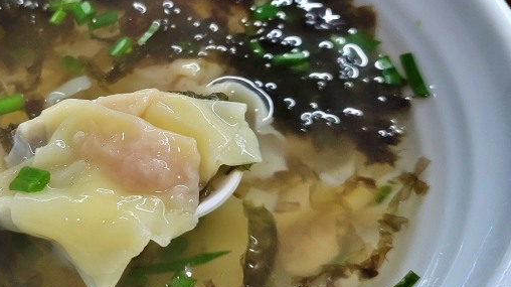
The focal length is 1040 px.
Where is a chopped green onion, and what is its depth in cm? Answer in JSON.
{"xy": [180, 263], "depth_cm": 25.7}
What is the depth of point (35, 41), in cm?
30.4
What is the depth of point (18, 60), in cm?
30.0
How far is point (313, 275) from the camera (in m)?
0.255
